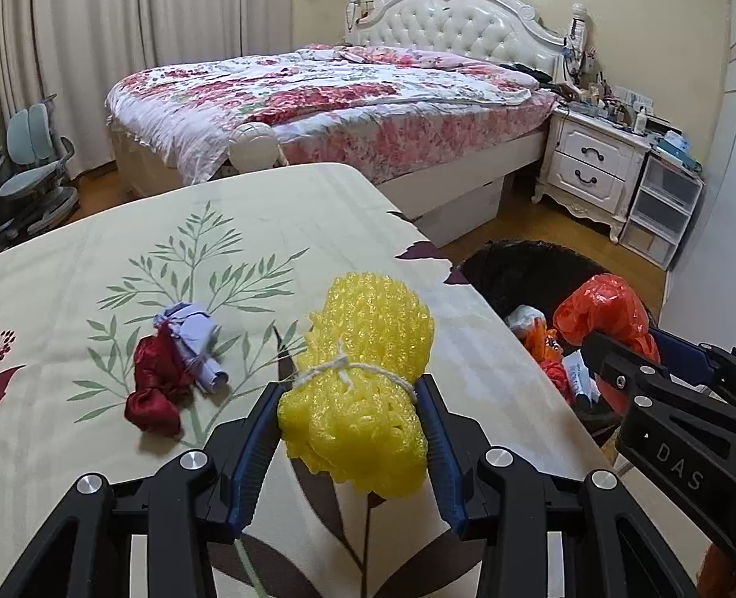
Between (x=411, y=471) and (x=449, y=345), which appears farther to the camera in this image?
(x=449, y=345)

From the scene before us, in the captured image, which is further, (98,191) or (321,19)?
(321,19)

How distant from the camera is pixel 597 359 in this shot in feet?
0.47

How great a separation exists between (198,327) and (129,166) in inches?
77.37

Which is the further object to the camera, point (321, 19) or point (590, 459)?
point (321, 19)

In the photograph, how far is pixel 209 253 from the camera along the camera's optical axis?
288 millimetres

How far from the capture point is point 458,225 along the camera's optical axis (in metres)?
1.45

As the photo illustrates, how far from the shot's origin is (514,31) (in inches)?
65.80

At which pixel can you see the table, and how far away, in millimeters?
(45, 280), 255 millimeters

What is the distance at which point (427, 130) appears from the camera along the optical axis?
3.109 ft

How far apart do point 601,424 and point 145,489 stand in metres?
0.32

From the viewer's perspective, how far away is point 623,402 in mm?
130

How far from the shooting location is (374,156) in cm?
85.7

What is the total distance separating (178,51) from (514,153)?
2537 millimetres

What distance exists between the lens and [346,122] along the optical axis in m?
0.75

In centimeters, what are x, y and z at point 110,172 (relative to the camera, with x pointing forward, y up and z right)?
(217.9, 98.2, -196.1)

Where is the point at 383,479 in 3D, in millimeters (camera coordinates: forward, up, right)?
(91, -49, 5)

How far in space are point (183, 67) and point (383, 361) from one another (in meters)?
2.23
